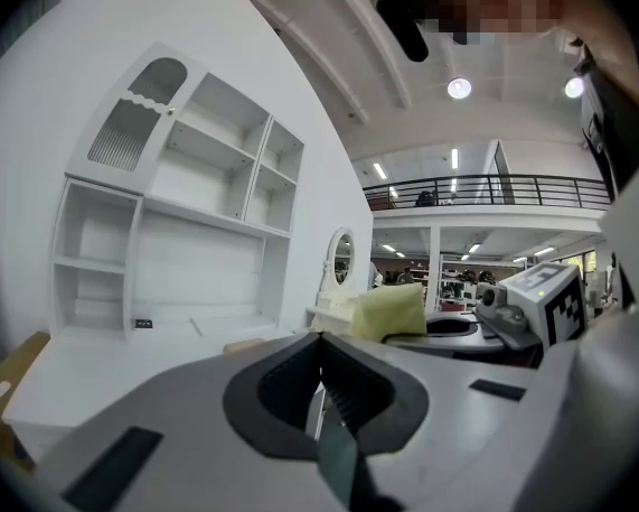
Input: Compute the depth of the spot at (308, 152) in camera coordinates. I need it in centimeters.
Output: 140.8 centimeters.
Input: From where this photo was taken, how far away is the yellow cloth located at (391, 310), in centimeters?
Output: 13.8 centimeters.
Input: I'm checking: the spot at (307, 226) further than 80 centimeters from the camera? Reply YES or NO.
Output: YES.
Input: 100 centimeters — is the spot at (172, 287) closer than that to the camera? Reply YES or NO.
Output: YES.
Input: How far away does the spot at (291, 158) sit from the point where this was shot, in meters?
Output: 1.030 meters.
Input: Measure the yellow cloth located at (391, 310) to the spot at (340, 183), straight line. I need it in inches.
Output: 78.5 inches.
